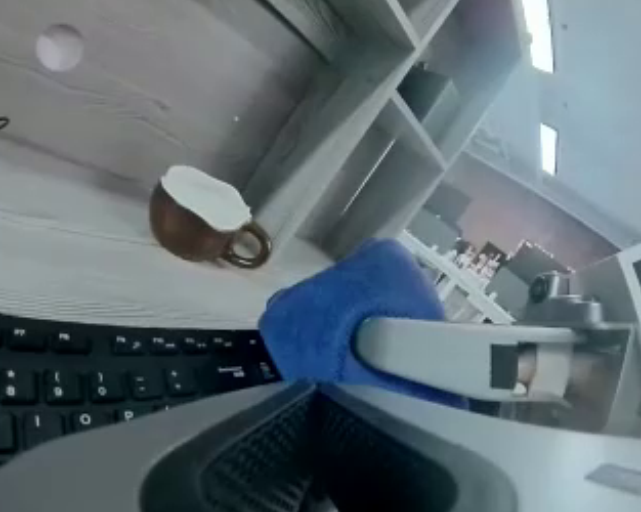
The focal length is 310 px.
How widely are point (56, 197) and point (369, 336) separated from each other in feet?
0.95

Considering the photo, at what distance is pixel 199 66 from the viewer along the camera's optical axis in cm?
31.9

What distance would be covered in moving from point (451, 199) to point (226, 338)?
291.5 centimetres

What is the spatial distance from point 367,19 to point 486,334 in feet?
1.24

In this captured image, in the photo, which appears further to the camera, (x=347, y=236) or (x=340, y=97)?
(x=347, y=236)

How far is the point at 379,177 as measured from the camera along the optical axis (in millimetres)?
622

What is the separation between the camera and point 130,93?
0.956 ft

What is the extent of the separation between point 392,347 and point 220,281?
0.21 metres

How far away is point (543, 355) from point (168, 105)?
1.381 ft

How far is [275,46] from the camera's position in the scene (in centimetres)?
35.1

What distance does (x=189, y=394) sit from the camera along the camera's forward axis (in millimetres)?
146

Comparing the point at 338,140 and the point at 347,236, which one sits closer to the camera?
the point at 338,140

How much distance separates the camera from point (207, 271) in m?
0.30

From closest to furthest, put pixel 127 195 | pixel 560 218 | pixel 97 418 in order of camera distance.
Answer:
pixel 97 418 < pixel 127 195 < pixel 560 218

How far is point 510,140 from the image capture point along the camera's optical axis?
4.15m

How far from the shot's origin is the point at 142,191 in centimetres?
34.6

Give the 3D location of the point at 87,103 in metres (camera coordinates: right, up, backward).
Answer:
(-0.260, 0.167, -0.268)

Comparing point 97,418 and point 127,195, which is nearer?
point 97,418

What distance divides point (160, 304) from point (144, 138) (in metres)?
0.23

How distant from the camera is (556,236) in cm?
410.2

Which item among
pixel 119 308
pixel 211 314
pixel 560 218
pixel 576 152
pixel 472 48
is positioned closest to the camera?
pixel 119 308

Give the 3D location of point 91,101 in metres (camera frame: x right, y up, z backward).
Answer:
(-0.256, 0.169, -0.269)

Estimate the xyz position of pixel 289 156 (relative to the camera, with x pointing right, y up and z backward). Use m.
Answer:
(-0.043, 0.140, -0.416)
